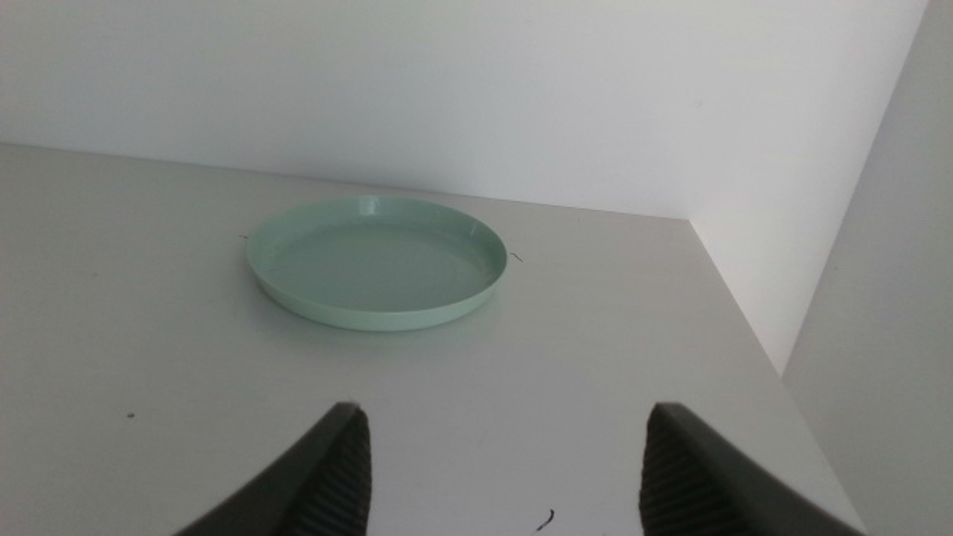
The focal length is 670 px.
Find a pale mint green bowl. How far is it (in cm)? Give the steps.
Position in the image: (378, 262)
Endpoints: (249, 262), (505, 262)
Size in pixels = 505 − 249 = 256 px
Physical size ≈ 17.9 cm
Depth = focal length × physical size ÷ size in pixels = 670 × 17.9 ÷ 256 = 46.8 cm
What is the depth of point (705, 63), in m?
0.581
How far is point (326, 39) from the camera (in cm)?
58.5
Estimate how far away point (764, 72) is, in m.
0.583
